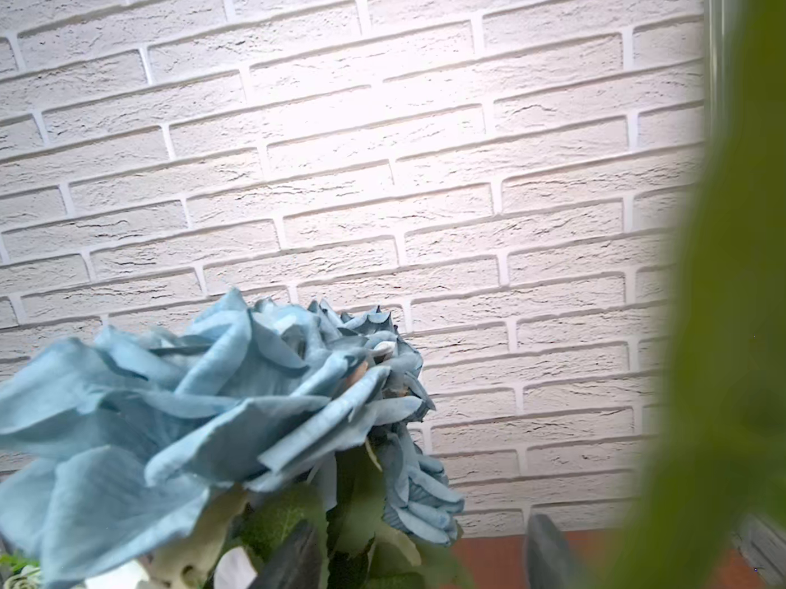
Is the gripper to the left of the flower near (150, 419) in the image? no
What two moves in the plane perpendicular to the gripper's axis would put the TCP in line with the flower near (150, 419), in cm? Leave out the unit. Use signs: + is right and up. -6.4, 2.7
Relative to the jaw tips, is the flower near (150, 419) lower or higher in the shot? higher
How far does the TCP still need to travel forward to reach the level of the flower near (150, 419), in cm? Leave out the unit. 1.0
